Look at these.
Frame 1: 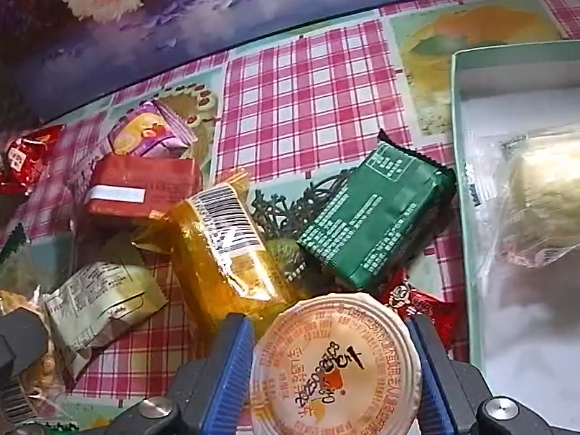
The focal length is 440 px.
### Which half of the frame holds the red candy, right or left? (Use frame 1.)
left

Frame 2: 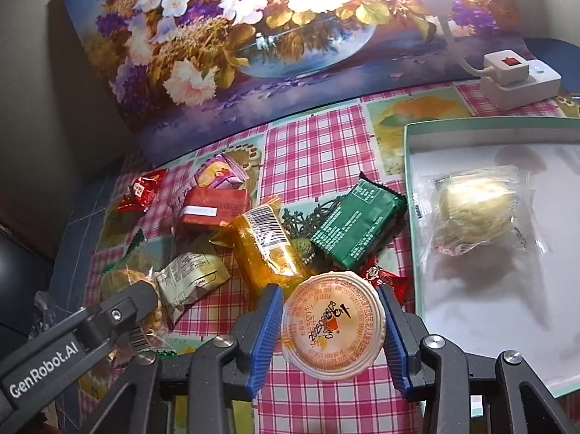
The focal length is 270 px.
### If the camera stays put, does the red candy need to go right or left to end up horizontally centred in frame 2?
right

